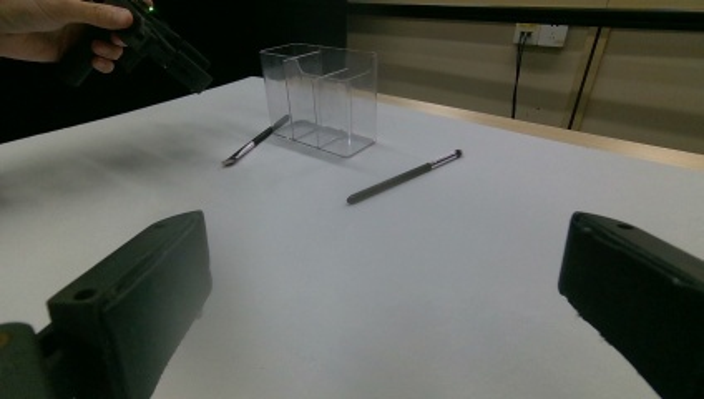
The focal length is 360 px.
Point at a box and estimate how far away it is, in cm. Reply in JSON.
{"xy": [329, 112], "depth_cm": 37.7}
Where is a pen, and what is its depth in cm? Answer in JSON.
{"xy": [379, 187], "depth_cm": 33.3}
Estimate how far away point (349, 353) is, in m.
0.196
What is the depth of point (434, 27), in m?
1.477
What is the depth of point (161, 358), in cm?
6.6
